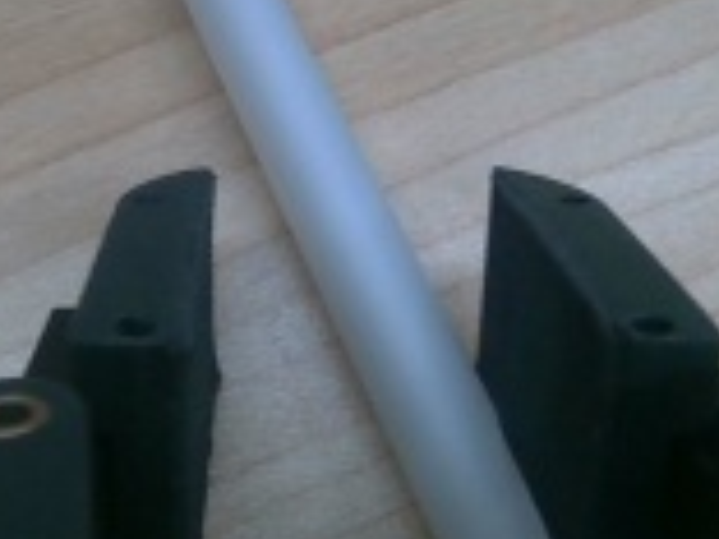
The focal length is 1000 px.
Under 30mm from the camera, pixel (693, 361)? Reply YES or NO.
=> NO.
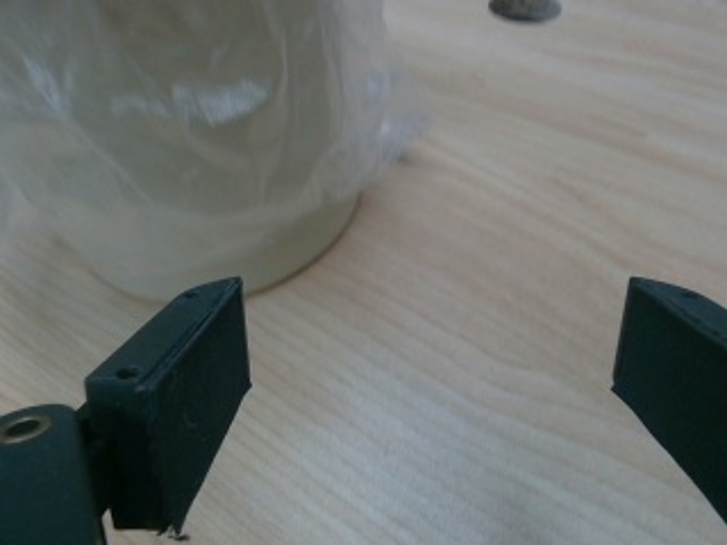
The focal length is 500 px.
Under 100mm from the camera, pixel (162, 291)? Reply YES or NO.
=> NO.
